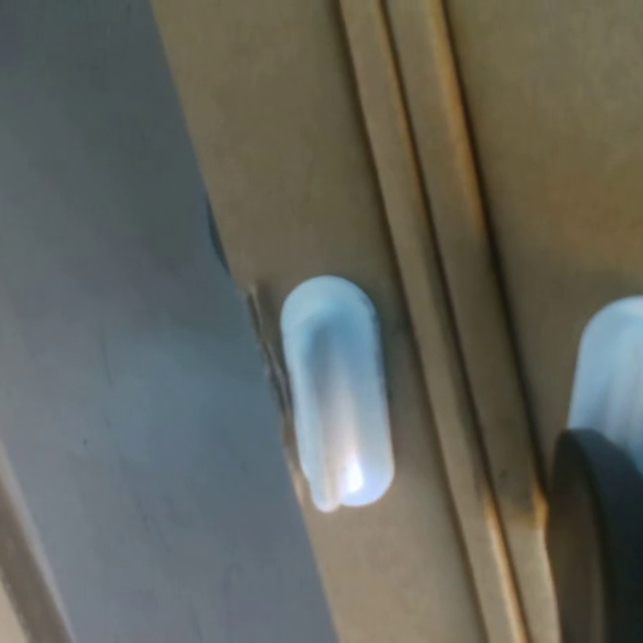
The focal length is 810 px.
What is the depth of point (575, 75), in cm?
10.2
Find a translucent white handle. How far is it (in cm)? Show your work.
Location: (328, 322)
Endpoints: (292, 398), (384, 385)
Size in the image = sqrt((384 - 292)**2 + (398 - 385)**2) = 93 px
Actual size ~ 1.5 cm
Depth = focal length * actual size / size in the image = 810 * 1.5 / 93 = 13.1 cm
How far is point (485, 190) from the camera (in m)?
0.111
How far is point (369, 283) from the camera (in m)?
0.120
